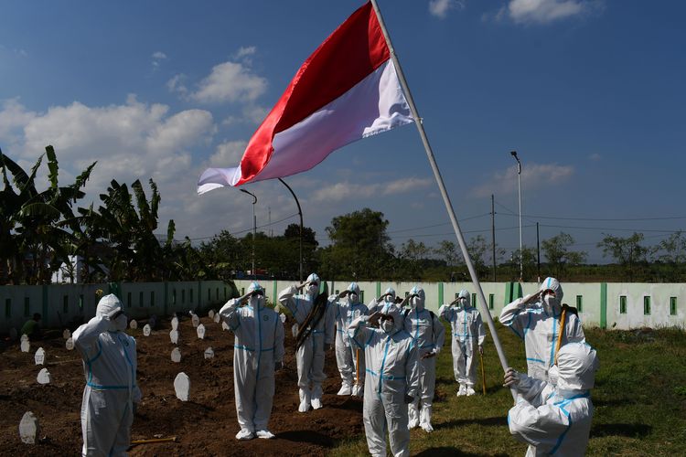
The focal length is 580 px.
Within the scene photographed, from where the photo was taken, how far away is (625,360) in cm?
1454

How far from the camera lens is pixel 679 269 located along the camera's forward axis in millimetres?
28344

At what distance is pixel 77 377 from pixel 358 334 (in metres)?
8.40

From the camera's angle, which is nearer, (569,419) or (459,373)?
(569,419)

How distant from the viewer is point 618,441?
837 cm

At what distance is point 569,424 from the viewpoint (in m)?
3.93

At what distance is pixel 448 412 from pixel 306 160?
232 inches

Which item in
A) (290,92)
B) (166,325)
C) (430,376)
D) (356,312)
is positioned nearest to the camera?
(290,92)

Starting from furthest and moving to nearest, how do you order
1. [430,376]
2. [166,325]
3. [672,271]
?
[672,271]
[166,325]
[430,376]

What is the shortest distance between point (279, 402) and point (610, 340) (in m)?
11.5

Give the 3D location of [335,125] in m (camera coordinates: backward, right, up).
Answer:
(-6.59, -0.09, 1.16)

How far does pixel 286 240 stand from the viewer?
58094 millimetres

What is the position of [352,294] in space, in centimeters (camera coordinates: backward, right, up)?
(-1235, 20, -140)

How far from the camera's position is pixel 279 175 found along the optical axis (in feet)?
22.8

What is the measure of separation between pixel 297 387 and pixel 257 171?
288 inches

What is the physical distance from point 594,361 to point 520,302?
12.1ft

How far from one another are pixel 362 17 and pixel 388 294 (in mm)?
5768

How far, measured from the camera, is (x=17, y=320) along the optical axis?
63.3ft

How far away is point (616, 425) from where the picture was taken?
365 inches

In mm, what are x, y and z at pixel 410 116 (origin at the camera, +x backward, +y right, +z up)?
(-5902, 680, 1133)

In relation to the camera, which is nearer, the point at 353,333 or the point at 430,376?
the point at 353,333

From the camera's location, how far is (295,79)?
6.52m

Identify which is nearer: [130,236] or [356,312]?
[356,312]
